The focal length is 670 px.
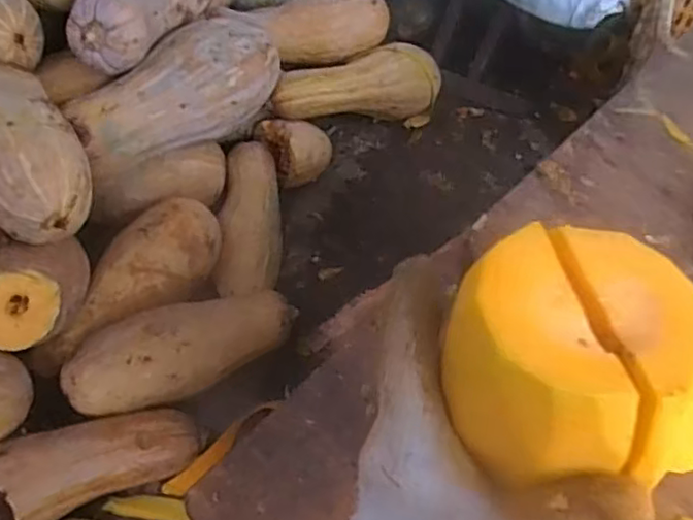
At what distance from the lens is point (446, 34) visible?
126.8cm

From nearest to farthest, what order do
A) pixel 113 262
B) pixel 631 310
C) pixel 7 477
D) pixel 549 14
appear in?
1. pixel 631 310
2. pixel 7 477
3. pixel 113 262
4. pixel 549 14

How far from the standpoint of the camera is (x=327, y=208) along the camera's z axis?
1065 millimetres

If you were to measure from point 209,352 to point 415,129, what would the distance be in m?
0.58

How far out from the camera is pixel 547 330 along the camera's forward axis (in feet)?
0.84

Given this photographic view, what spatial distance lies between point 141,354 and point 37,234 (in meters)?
0.18

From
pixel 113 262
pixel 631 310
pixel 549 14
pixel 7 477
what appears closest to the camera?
pixel 631 310

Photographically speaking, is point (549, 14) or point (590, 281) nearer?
point (590, 281)

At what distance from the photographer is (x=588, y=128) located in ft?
2.16

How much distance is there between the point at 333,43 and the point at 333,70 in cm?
6.0

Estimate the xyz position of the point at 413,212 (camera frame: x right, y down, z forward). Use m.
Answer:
(0.101, -0.075, 1.065)

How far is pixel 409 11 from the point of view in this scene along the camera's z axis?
1297mm

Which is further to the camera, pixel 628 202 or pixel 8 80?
pixel 8 80

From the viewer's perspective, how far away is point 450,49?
126.1 centimetres

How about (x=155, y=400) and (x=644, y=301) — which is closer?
(x=644, y=301)

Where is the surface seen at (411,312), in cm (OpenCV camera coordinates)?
(2.7, 2.2, 29.3)

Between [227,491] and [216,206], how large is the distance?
0.60 metres

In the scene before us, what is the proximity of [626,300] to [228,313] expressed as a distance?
632 millimetres

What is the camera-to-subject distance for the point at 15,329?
2.347 feet

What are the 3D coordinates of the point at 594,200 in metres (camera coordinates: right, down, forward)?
(0.214, -0.052, 0.612)

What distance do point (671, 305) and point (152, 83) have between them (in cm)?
72.5

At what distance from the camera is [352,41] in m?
1.10

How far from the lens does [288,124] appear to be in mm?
1029
